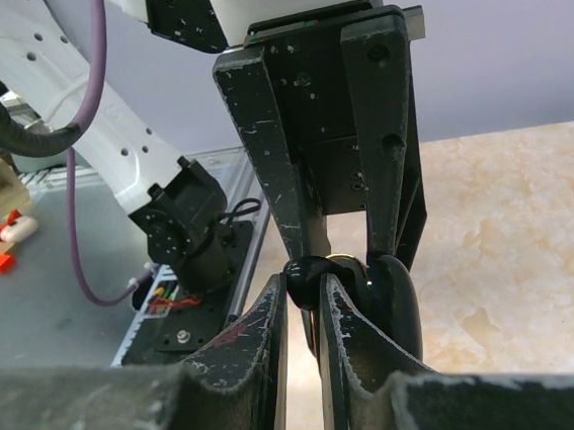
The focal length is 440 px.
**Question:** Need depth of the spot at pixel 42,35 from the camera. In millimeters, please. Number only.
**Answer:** 381

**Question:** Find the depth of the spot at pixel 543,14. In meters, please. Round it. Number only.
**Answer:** 0.56

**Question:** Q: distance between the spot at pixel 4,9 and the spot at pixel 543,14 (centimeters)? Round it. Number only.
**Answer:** 60

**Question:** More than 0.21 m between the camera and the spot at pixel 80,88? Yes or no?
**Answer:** Yes

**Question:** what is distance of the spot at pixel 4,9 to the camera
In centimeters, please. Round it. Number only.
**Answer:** 37

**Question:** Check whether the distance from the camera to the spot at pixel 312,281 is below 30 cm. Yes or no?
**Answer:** Yes

